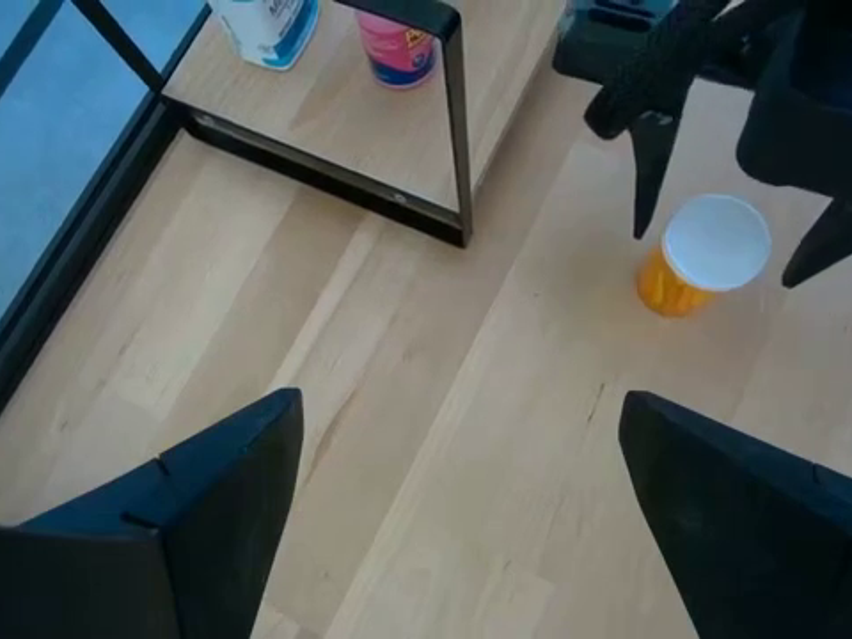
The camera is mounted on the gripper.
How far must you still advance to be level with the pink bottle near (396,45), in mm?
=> 212 mm
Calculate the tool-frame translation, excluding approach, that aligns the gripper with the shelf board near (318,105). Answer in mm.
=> 61 mm to the left / 61 mm up
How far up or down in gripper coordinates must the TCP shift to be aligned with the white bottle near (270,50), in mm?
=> 90 mm up
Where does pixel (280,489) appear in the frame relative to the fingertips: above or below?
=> below
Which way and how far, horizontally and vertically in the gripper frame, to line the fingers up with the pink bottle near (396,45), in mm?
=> 16 mm to the left / 88 mm up
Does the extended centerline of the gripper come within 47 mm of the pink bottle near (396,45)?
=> no
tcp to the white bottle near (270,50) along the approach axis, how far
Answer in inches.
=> 9.9 in
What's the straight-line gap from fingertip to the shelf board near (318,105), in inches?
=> 10.4 in
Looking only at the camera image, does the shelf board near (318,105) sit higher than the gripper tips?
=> yes
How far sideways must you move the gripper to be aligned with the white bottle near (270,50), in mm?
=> 87 mm to the left
